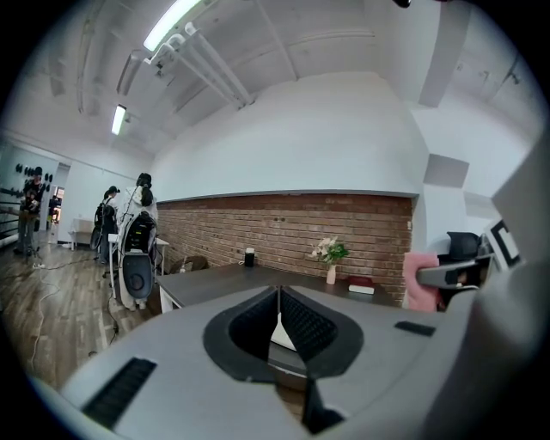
Find the real distance, not the image one, between point (269, 232) and point (287, 162). Roughly is fine.
=> 646 millimeters.
how far is it point (217, 241) to point (352, 184)
Roughly is fine.
=> 1476 millimeters.
What's the distance to point (217, 241) from the camera position? Roughly is fine.
=> 1444 millimeters.
Tell me the distance from the viewpoint to point (269, 232). Roughly is fine.
=> 1195 millimeters.
What depth does the camera see point (177, 277) at? Roughly is fine.
=> 594 millimeters.
